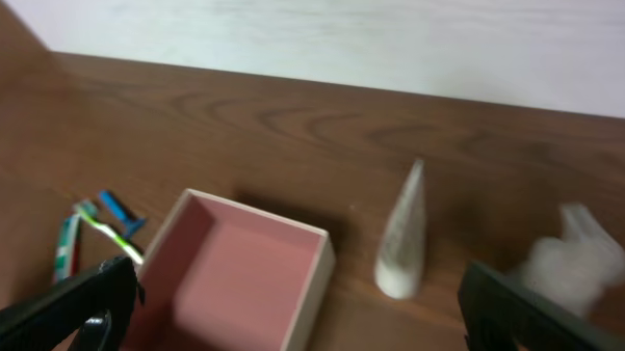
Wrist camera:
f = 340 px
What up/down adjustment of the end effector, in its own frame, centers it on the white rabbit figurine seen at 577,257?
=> The up/down offset of the white rabbit figurine seen at 577,257 from the tool axis, in the gripper frame, is 9.2 cm down.
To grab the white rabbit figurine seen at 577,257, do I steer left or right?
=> For the white rabbit figurine seen at 577,257, it's right.
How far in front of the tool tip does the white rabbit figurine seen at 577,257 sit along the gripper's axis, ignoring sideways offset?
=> The white rabbit figurine seen at 577,257 is 12.2 cm ahead.
